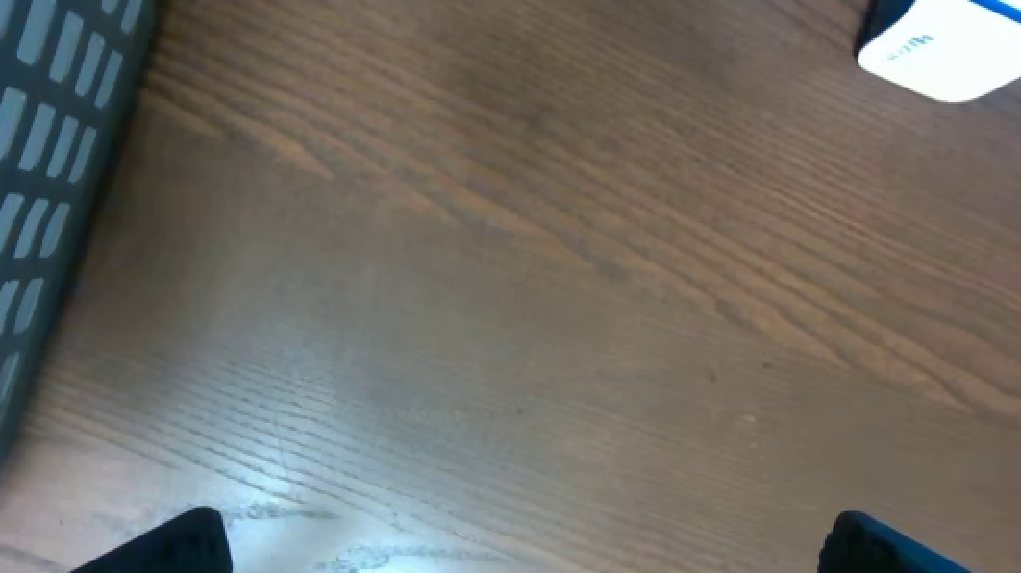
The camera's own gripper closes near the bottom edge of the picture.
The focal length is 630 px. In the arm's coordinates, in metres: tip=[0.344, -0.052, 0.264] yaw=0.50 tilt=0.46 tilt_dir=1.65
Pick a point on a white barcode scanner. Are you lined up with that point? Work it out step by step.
White barcode scanner: at (960, 33)
Where the gripper would land: (425, 363)
Gap right in the picture ~ 0.297 m
Gap up in the picture ~ 0.192 m
Picture right, in the arm's axes = (cos(yaw), sin(yaw)) = (cos(0.50), sin(0.50)) = (0.878, 0.479)
Picture up, in the arm's axes = (-sin(yaw), cos(yaw)) = (-0.479, 0.878)
Move = gap right * picture right + gap up * picture up = 0.297 * (0.878, 0.479) + 0.192 * (-0.479, 0.878) = (0.169, 0.311) m
Goal = tip + move = (0.344, -0.052) + (0.169, 0.311) = (0.513, 0.259) m
Length of the move = sqrt(0.169**2 + 0.311**2) = 0.354 m
Lined up (within 0.02 m)? 0.354 >= 0.02, so no
